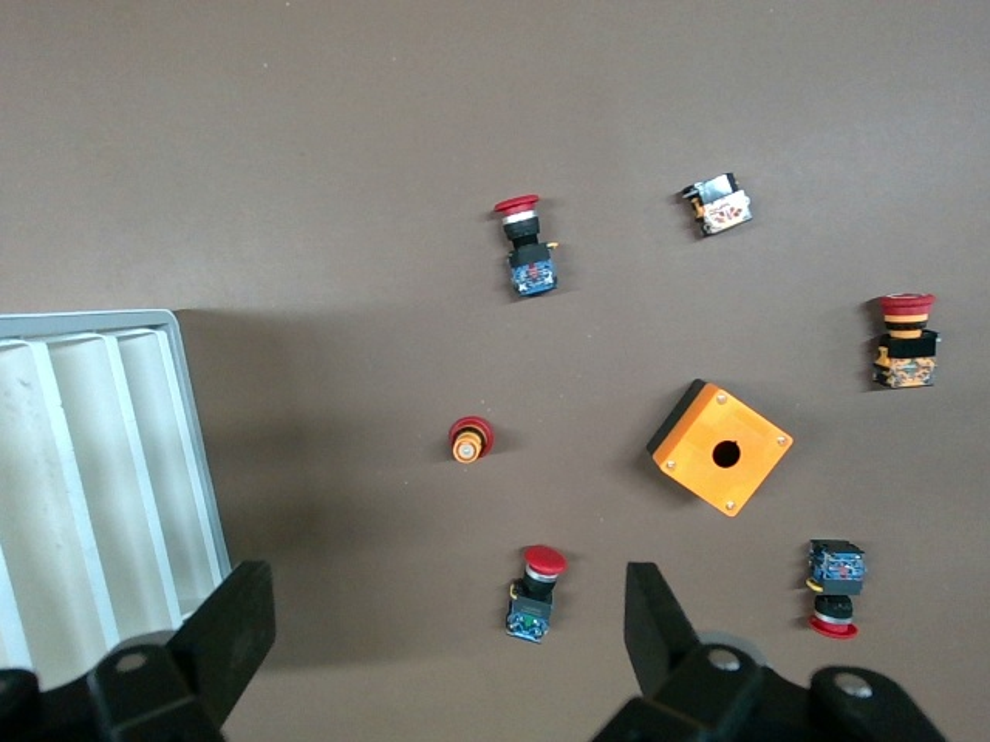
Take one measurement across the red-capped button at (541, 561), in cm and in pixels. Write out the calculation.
Actual size ≈ 3.5 cm
Edge pixels: (526, 561), (565, 561)
Size in pixels = 565 - 526 = 39 px
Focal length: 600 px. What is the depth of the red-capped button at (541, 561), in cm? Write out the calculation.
Depth = focal length × actual size / size in pixels = 600 × 3.5 / 39 = 53.8 cm
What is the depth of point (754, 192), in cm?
49.0
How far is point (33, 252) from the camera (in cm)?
52.6
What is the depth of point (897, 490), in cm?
51.9
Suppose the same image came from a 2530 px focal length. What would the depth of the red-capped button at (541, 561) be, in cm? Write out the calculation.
Depth = focal length × actual size / size in pixels = 2530 × 3.5 / 39 = 227.1 cm
